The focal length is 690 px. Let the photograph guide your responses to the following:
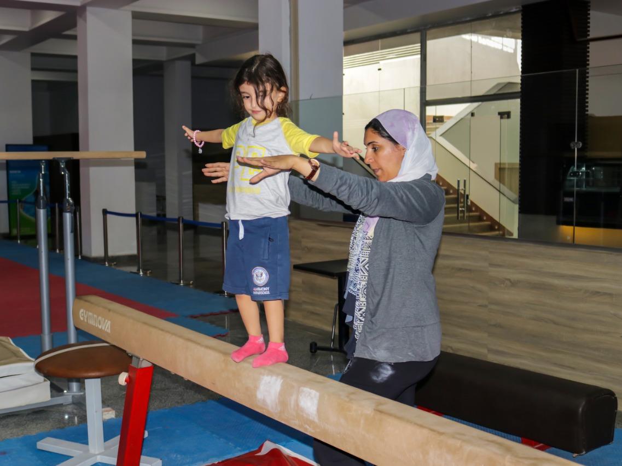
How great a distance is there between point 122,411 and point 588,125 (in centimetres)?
343

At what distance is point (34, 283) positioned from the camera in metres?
8.37

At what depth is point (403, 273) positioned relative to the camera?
216 centimetres

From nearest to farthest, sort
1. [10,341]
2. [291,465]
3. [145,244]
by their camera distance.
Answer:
[291,465] < [10,341] < [145,244]

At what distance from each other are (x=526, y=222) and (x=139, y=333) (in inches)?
116

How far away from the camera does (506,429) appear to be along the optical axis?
324cm

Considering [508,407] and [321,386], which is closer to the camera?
[321,386]

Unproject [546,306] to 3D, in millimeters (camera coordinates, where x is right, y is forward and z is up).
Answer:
(1537, 4554, -478)

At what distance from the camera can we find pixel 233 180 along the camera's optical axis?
2452 millimetres

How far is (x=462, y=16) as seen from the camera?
939 cm

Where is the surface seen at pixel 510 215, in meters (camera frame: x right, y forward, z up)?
(1.38, 4.84, 0.12)

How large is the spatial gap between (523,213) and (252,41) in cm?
882

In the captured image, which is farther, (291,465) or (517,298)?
(517,298)

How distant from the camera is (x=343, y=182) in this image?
1.92 meters

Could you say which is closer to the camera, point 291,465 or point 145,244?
point 291,465

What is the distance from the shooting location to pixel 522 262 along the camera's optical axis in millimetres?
4700

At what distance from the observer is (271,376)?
2.15 m

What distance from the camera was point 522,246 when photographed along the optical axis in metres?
4.70

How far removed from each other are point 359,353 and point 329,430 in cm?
34

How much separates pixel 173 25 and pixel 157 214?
5921 mm

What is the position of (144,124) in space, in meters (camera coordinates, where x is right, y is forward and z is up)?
(-4.53, 18.76, 2.94)

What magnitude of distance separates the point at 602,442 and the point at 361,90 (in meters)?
8.61

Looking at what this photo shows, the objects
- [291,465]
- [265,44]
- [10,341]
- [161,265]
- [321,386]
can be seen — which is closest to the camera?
[321,386]
